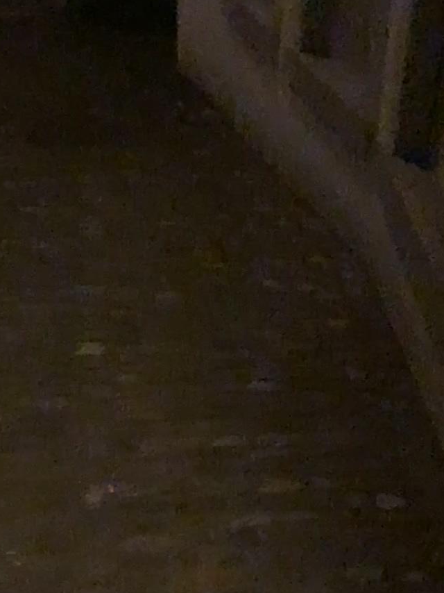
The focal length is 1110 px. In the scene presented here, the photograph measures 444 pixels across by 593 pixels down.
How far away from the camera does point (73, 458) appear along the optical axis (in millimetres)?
2670

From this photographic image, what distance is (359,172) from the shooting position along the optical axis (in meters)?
4.09

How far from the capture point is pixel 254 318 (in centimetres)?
357

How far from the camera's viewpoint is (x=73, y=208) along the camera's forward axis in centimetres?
472

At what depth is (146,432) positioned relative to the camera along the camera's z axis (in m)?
2.81

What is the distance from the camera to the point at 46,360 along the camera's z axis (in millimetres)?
3226

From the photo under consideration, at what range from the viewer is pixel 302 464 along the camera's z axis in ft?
8.75

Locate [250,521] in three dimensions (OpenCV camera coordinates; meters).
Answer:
(0.06, 0.49, 2.42)

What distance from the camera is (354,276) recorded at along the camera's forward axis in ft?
12.8

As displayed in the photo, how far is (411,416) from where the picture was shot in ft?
9.46
